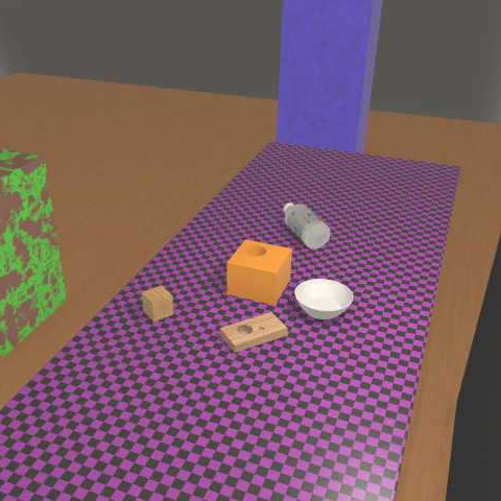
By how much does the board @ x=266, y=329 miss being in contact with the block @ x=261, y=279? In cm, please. 5 cm.
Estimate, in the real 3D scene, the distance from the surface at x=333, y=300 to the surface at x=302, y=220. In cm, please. 26 cm.
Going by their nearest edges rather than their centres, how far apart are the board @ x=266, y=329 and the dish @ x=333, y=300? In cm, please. 6 cm.
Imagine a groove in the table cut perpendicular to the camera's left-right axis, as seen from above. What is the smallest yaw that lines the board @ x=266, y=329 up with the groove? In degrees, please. 60°.
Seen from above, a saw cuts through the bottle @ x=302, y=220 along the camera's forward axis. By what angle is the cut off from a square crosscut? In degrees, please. 68°.
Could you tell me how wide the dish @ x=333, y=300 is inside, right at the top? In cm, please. 11 cm.
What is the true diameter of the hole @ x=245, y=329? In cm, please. 3 cm.
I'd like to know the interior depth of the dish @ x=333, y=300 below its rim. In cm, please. 3 cm.
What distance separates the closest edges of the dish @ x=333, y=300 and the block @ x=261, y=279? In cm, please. 4 cm.
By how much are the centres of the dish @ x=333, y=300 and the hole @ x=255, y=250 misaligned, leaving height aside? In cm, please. 17 cm.
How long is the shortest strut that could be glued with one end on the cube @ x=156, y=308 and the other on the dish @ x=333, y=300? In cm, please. 25 cm.
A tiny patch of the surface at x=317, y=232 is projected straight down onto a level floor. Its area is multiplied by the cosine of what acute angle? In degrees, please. 90°.
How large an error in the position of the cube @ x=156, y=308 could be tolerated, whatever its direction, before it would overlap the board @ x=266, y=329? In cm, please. 12 cm.
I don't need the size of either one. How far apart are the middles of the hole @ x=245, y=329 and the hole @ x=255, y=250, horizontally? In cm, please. 20 cm.
